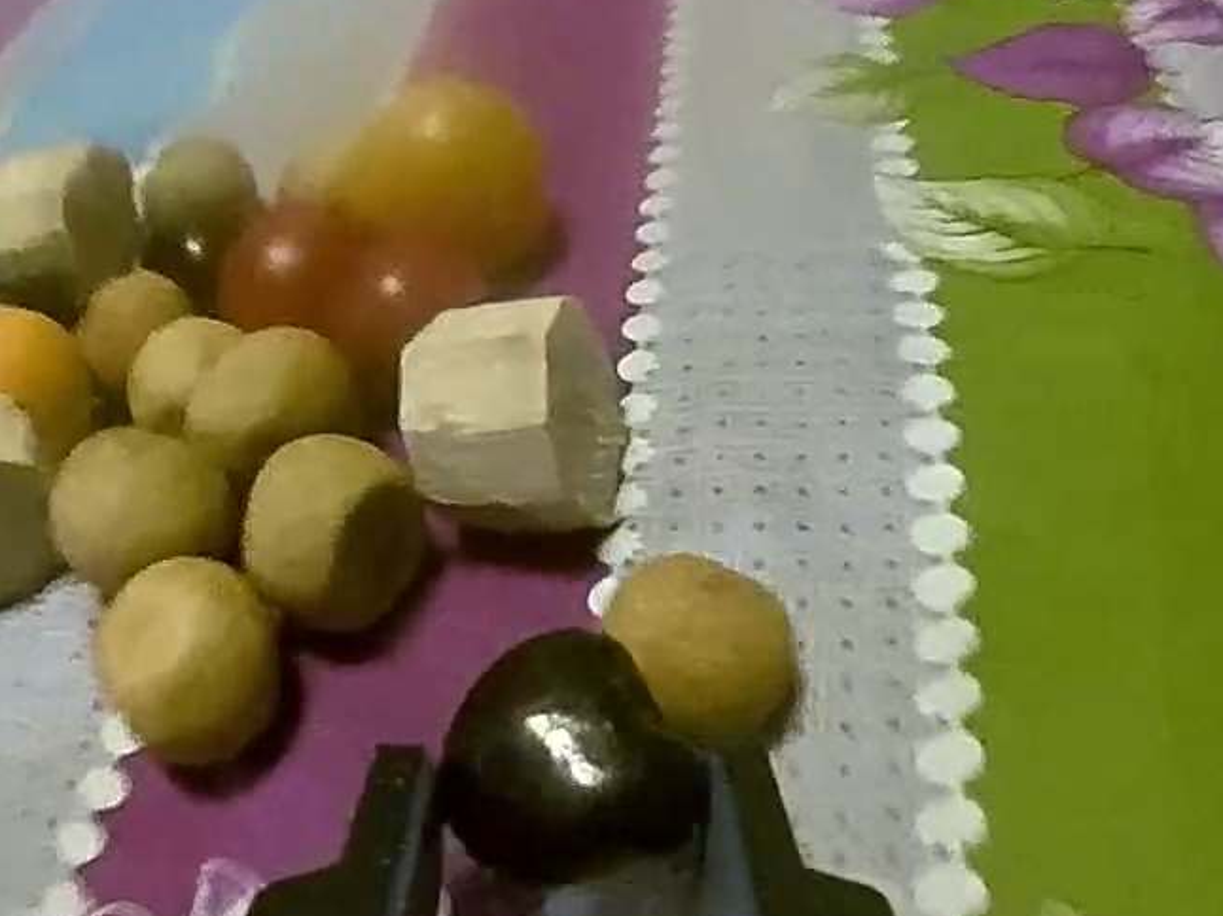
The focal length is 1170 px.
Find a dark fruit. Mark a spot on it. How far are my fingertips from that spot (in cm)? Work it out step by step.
Where the fingertips would meet: pixel (561, 836), depth: about 12.9 cm
Dark fruit: pixel (576, 757), depth: about 11.6 cm
Forward = object depth - fingertip depth = 11.6 - 12.9 = -1.3 cm
Right of the fingertips: about 0.1 cm
Down from the fingertips: about -1.2 cm
Total distance = sqrt(forward^2 + right^2 + down^2) = sqrt((-1.3)^2 + 0.1^2 + (-1.2)^2) = 1.8 cm
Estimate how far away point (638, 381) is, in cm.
18.6
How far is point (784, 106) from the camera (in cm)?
23.3
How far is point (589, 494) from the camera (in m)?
0.160
